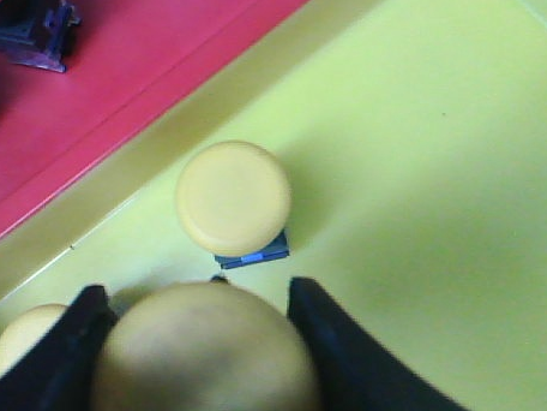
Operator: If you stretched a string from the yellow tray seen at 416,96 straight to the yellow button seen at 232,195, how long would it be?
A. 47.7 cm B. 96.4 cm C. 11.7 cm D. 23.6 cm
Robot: C.
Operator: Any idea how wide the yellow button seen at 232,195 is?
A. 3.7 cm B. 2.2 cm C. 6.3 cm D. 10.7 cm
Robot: A.
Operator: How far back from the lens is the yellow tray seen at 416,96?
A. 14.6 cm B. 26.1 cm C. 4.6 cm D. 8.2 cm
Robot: B.
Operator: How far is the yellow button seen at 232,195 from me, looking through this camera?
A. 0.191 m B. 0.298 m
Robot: A.
